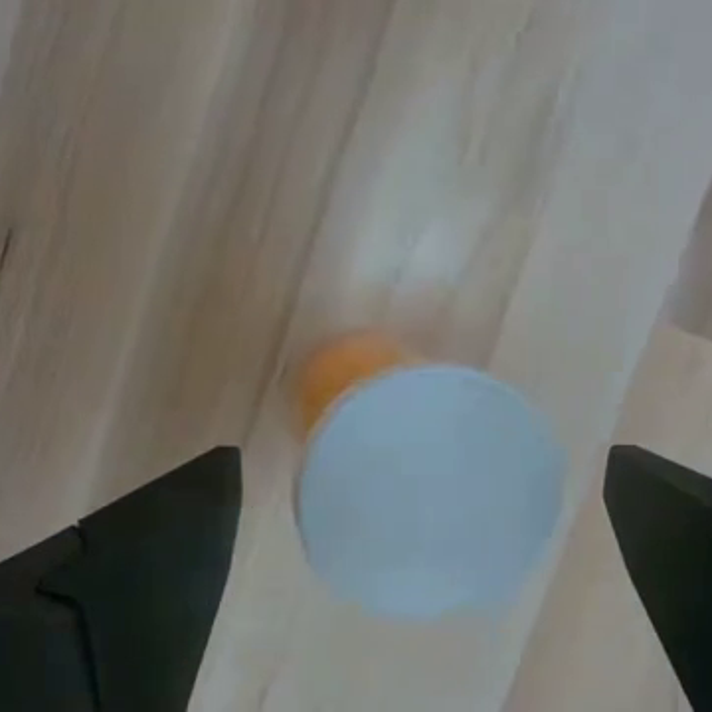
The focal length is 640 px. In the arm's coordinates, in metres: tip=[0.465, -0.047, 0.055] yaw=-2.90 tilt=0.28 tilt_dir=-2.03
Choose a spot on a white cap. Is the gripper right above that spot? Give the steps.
White cap: pixel (426, 485)
Spot straight below the gripper: (424, 469)
Error right in the image ≈ -0.001 m
Error up in the image ≈ -0.001 m
Image right, in the arm's axes = (cos(yaw), sin(yaw)) = (cos(-2.90), sin(-2.90)) = (-0.971, -0.239)
Image up, in the arm's axes = (-sin(yaw), cos(yaw)) = (0.239, -0.971)
Move = error right × image right + error up × image up = -0.001 × (-0.971, -0.239) + (-0.001) × (0.239, -0.971) = (0.001, 0.001) m
Goal = tip + move = (0.465, -0.047) + (0.001, 0.001) = (0.466, -0.046) m
Length of the move = √(0.001² + 0.001²) = 0.001 m
Lined up (within 0.02 m)? 0.001 < 0.02, so yes
